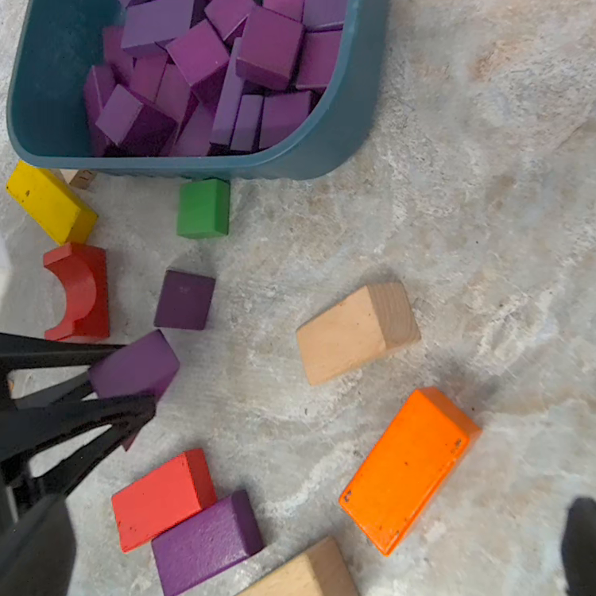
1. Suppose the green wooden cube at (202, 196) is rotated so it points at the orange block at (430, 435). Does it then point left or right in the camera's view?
Right
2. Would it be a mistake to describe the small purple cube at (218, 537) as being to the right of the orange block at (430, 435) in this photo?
Yes
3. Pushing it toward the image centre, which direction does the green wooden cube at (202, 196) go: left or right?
Right
